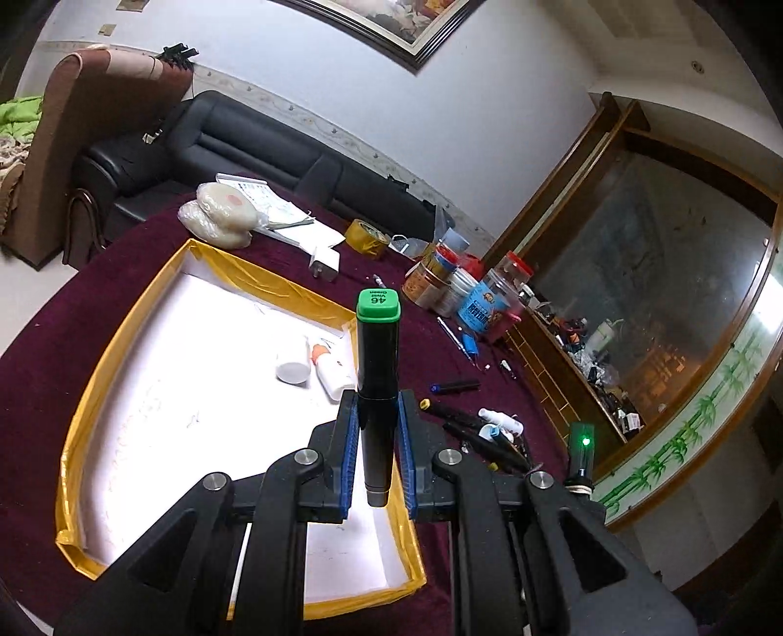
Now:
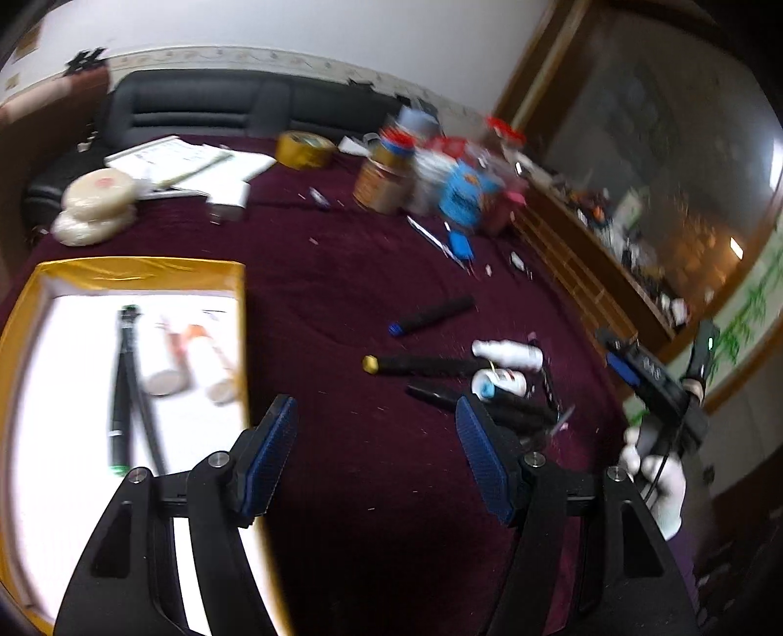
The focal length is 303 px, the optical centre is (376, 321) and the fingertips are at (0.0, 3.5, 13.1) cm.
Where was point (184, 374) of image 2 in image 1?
[307, 375]
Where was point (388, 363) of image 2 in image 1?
[434, 406]
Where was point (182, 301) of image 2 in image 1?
[303, 325]
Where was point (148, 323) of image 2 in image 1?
[280, 329]
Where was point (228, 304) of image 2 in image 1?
[338, 340]
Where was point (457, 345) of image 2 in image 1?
[470, 408]
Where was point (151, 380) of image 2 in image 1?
[292, 370]
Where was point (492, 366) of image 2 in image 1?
[493, 423]
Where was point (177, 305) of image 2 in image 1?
[299, 326]
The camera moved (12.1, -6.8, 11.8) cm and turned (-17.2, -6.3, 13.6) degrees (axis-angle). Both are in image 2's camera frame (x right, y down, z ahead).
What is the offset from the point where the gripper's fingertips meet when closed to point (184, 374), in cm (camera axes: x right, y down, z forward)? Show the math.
Same point in image 1: (307, 375)
Lens distortion: too large to triangulate
Depth ≈ 19.5 cm
Right of the camera ≈ -14.7 cm
Down from the camera ≈ 4.0 cm
Offset = (right, down, depth) − fingertips = (-14.7, 4.0, 19.5) − (0.0, 3.5, 13.1) = (-14.7, 0.5, 6.4) cm
Would closing now pinch that exact spot? no
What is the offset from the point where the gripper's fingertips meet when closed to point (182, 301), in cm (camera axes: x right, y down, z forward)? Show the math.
Same point in image 1: (303, 325)
Lens distortion: too large to triangulate
Depth ≈ 23.4 cm
Right of the camera ≈ -17.6 cm
Down from the camera ≈ -1.8 cm
Offset = (right, down, depth) − fingertips = (-17.6, -1.8, 23.4) − (0.0, 3.5, 13.1) = (-17.6, -5.3, 10.3) cm
Would closing now pinch that exact spot? no
